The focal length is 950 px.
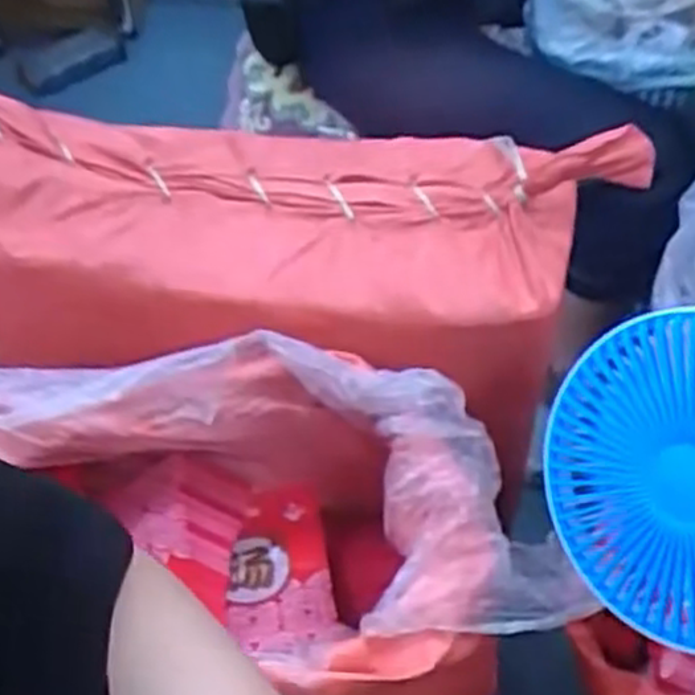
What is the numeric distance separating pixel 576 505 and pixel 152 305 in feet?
1.009

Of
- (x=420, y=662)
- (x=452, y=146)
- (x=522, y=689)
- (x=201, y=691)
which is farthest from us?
(x=522, y=689)

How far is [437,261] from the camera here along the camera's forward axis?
638 mm

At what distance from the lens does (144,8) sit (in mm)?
2076

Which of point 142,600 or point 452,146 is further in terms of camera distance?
point 452,146

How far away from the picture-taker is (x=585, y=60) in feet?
3.893

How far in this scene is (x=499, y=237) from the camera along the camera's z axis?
64.0 cm

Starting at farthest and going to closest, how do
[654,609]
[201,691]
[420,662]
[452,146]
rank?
[452,146]
[420,662]
[654,609]
[201,691]

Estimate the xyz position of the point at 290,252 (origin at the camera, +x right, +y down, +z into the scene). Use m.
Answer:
(-0.039, -0.064, 0.643)

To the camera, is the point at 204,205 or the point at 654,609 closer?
the point at 654,609

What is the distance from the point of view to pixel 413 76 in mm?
1151

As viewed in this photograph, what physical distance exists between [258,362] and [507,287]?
168mm

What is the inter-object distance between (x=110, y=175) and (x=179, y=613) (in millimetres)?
370

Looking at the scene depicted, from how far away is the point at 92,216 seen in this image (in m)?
0.646

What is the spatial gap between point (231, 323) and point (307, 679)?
9.44 inches

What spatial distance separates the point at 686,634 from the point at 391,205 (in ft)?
1.103

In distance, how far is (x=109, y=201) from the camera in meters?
0.650

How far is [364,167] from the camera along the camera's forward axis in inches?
27.14

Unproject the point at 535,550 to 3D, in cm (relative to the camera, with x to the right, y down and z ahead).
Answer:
(12.3, 13.2, 62.2)

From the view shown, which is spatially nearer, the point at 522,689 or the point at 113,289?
the point at 113,289

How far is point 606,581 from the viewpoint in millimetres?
497

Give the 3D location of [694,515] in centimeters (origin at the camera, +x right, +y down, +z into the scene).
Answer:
(16.8, 8.2, 46.3)

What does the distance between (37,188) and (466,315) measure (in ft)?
0.983
